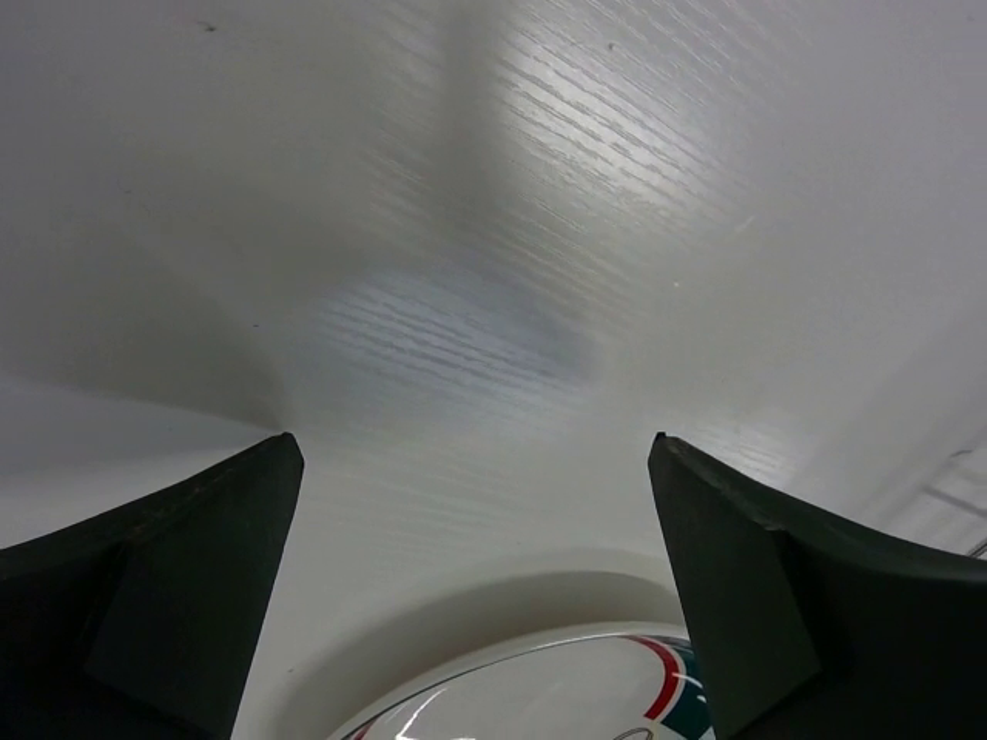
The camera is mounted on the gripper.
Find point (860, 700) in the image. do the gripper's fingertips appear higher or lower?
higher
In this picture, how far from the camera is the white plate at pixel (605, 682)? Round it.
28 centimetres
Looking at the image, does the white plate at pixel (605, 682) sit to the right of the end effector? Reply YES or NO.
YES
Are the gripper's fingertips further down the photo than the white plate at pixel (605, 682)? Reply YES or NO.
NO
